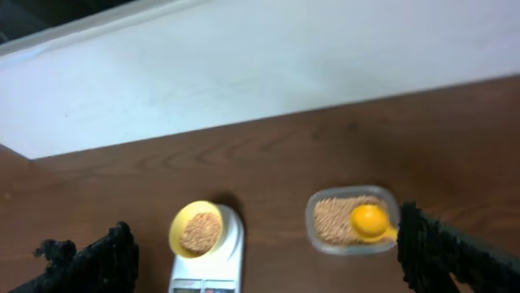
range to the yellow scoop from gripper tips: 17.5 inches
